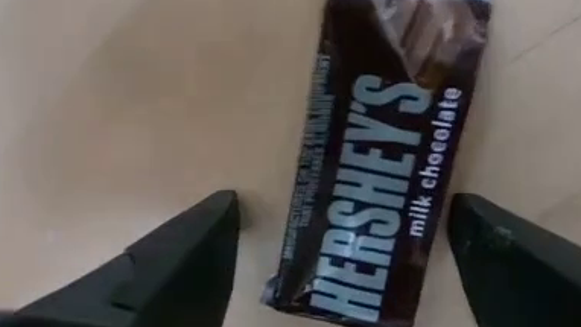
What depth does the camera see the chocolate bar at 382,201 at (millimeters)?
It's roughly 94mm from the lens.
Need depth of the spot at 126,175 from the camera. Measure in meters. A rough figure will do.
About 0.10m.
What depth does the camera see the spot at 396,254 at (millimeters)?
Looks like 97mm.
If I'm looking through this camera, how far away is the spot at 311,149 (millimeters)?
Looks like 94mm.
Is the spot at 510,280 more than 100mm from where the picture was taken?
no
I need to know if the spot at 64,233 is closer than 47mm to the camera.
no
